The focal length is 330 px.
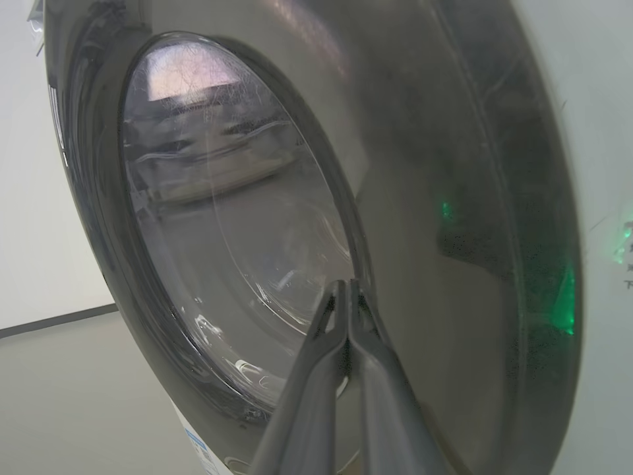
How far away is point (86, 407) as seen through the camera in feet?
2.86

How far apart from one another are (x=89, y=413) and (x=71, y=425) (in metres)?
0.04

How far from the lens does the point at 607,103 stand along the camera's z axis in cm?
8.6

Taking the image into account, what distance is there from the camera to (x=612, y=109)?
8.5cm

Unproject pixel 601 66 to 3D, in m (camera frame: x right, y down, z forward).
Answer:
(0.081, -0.049, 0.084)

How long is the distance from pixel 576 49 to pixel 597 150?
30 mm

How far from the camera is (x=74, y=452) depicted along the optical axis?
731 millimetres

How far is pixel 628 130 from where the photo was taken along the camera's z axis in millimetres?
84

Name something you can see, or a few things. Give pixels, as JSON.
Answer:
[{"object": "washing machine door", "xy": [442, 197]}]

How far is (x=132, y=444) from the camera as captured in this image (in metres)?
0.71

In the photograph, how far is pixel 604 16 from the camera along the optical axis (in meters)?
0.08

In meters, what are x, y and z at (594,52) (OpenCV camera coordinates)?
(0.079, -0.053, 0.084)

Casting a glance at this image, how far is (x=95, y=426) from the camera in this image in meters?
0.80
